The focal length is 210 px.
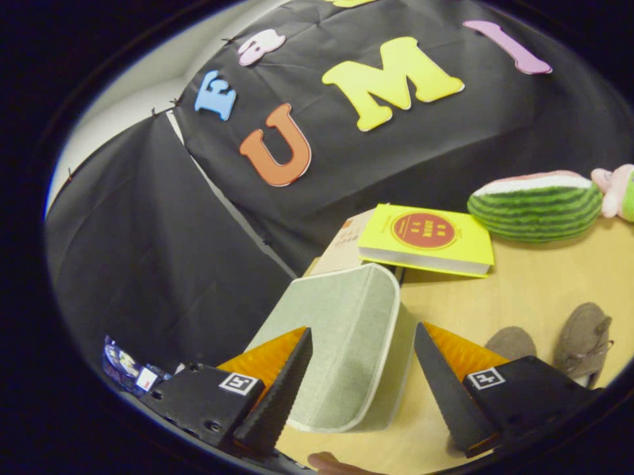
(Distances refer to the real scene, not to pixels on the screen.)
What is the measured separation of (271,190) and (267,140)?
0.254 m

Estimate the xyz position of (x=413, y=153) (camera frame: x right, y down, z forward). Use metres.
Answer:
(0.269, -0.286, 0.526)

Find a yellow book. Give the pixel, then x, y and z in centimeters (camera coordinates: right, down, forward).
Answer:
[426, 241], at (20.6, 0.8, 36.4)

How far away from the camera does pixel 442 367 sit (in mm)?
73

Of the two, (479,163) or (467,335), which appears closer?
(467,335)

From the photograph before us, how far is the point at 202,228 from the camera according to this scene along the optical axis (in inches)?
38.98

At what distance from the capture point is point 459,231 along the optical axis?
14.20 inches

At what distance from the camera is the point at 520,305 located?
0.647ft

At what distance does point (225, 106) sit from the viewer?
740 millimetres

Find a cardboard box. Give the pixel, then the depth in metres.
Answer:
(340, 250), 0.532 metres

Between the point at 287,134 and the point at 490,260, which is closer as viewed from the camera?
the point at 490,260

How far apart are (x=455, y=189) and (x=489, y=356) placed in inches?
23.80

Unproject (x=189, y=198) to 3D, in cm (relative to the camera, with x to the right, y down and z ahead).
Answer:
(-71.3, -23.9, 98.6)

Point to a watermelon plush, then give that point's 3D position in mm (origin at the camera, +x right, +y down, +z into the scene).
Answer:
(534, 204), at (356, -69, 207)

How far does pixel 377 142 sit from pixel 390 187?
17.4 cm

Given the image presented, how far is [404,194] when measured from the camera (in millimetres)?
620

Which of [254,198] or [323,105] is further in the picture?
[254,198]

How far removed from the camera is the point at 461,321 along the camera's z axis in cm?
26.5

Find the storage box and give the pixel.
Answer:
(340, 342)

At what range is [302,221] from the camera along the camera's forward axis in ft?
3.008

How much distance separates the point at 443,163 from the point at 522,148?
26.9 centimetres
